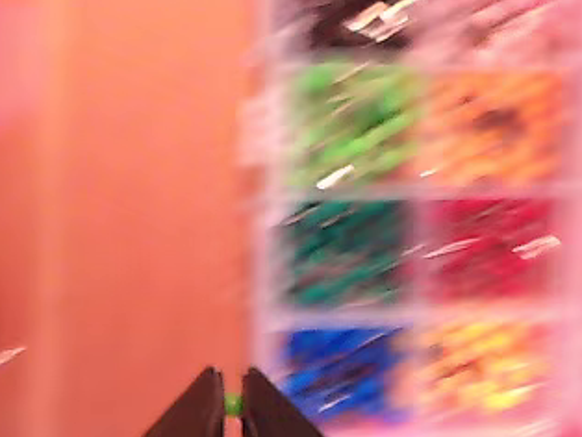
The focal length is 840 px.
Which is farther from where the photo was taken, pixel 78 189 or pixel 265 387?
pixel 78 189

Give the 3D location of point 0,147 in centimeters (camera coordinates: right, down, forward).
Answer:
(-5.8, -1.4, 16.5)

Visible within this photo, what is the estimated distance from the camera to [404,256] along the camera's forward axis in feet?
0.58

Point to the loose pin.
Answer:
(228, 406)

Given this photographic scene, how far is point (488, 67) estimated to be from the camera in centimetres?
17.5

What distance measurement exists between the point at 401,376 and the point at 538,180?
5.0 centimetres

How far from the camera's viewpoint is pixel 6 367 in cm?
16.9

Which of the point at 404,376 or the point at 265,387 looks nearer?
the point at 265,387

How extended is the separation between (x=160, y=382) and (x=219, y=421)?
0.224 ft

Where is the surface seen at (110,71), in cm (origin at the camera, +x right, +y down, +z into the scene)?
(-3.7, -3.0, 16.8)

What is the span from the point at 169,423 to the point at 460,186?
9.2cm

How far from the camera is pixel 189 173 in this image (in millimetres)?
174

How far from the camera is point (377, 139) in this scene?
0.568ft

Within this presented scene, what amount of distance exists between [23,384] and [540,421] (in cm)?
11.4

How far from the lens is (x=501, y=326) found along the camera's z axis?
182 mm

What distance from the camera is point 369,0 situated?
0.561 feet

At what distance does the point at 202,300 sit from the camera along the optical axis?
0.581ft
